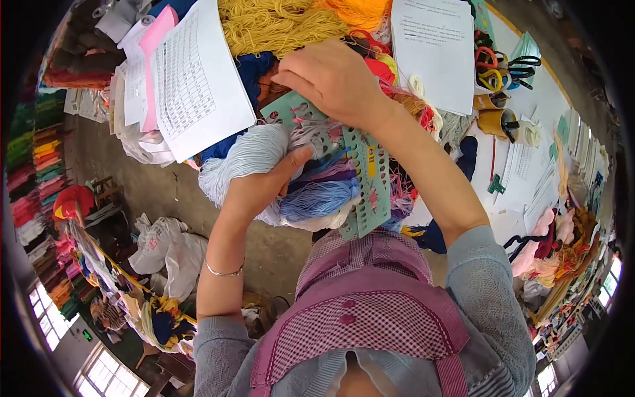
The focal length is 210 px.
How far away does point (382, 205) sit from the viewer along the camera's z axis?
0.352 metres

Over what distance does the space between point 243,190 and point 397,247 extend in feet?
1.408

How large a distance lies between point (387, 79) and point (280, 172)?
0.233 m

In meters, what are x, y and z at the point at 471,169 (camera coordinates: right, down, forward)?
(0.469, -0.091, 0.474)

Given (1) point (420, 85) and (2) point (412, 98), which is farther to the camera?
(1) point (420, 85)

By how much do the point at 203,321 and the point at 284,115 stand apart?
0.353 meters

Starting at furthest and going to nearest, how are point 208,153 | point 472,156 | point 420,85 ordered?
point 472,156 > point 420,85 > point 208,153

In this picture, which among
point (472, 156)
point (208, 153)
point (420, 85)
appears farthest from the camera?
point (472, 156)

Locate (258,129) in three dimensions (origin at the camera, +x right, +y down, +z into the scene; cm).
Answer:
(-6.5, -8.3, 22.4)

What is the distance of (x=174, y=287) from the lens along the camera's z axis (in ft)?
3.275

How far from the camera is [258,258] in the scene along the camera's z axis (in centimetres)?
147.4

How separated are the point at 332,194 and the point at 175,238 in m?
1.504

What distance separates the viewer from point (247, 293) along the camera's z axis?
1681mm

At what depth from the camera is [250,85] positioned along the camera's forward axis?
0.267m

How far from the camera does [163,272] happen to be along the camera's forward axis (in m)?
1.298

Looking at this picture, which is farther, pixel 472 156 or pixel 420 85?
pixel 472 156

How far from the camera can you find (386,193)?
347 mm

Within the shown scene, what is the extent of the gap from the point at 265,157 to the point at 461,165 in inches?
22.39

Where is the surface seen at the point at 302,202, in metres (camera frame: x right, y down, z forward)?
(-0.017, 0.003, 0.296)

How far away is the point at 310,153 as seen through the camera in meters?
0.245

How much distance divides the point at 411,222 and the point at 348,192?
0.402m

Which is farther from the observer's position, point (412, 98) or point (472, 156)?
point (472, 156)

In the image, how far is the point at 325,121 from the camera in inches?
9.82
